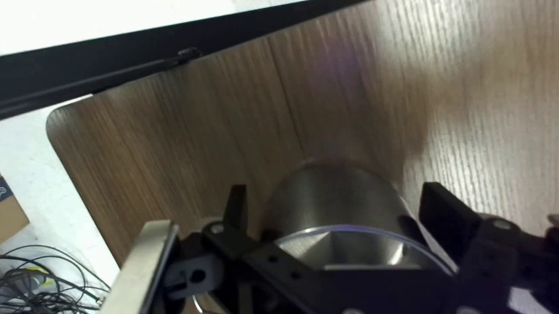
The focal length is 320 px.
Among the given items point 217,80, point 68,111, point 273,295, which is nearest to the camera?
point 273,295

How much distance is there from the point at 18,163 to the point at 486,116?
1.373m

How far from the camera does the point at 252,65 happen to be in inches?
6.49

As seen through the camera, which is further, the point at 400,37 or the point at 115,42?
the point at 115,42

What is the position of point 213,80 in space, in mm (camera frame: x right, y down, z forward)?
(-36, -42, 172)

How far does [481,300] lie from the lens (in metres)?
0.074

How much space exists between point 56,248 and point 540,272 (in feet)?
4.833

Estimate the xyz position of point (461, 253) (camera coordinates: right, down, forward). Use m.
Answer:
(0.073, 0.038, 0.130)

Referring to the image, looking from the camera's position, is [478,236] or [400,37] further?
[400,37]

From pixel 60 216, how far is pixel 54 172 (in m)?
0.179

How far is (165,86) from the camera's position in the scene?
0.178 meters

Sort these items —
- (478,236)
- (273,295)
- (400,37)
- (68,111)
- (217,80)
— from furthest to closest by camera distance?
(68,111) → (217,80) → (400,37) → (478,236) → (273,295)

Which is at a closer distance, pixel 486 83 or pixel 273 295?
pixel 273 295

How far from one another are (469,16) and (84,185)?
236 millimetres

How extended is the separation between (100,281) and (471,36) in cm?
144.1

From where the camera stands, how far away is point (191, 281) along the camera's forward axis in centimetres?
11.1

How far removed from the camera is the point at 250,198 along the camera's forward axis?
0.195 metres

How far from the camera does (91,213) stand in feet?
0.703

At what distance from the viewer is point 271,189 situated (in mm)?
191

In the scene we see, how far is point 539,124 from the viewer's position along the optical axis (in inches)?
6.09

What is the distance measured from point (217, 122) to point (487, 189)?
0.494 ft

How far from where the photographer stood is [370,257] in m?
0.190

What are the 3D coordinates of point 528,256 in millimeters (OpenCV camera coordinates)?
(86, 34, 111)
